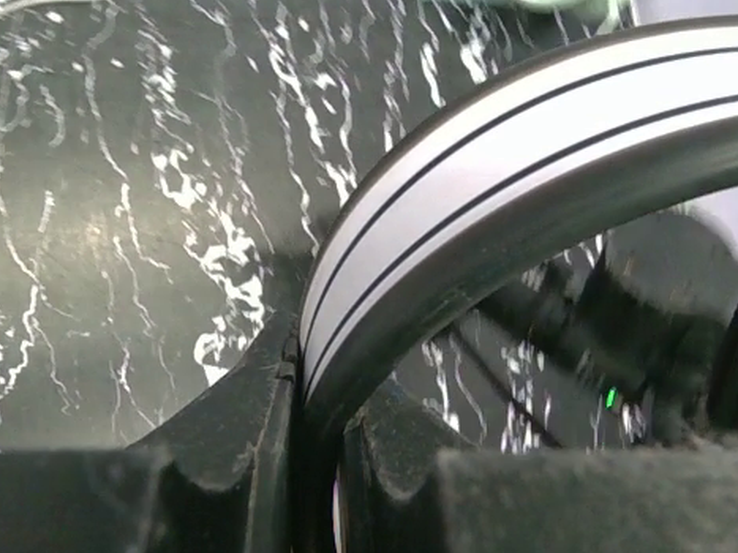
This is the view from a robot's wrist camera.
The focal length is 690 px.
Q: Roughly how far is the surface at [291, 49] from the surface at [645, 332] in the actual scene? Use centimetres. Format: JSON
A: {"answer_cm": 34.4}
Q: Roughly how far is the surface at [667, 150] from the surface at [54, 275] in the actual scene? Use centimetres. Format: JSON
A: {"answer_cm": 42.4}
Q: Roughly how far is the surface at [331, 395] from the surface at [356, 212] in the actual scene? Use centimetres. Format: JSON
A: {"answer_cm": 3.1}
